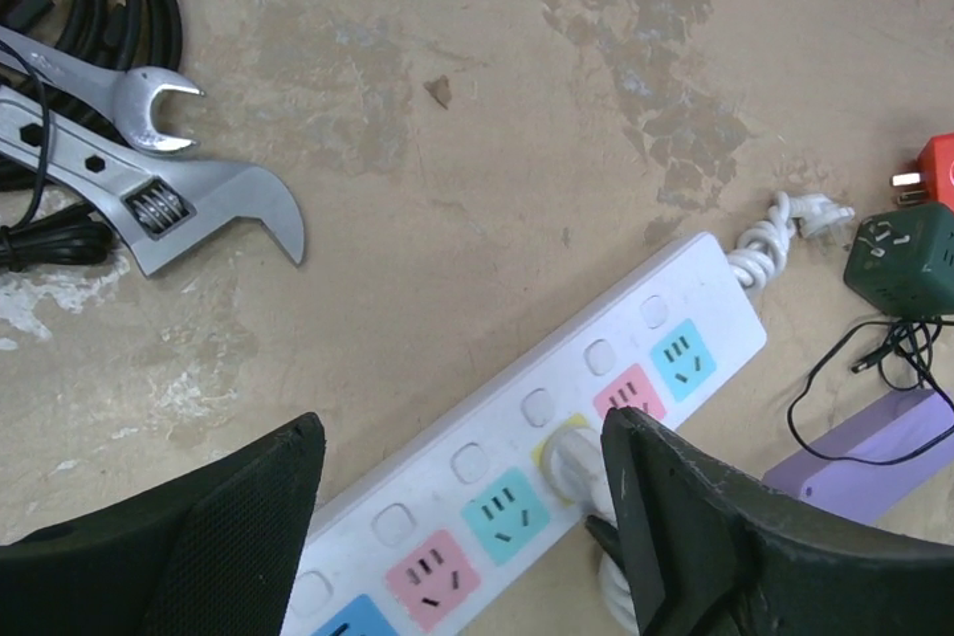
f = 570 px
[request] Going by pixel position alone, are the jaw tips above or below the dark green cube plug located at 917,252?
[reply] below
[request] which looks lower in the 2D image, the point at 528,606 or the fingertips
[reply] the point at 528,606
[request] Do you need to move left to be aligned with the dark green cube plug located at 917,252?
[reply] no
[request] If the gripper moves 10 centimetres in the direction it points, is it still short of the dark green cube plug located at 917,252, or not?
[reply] yes
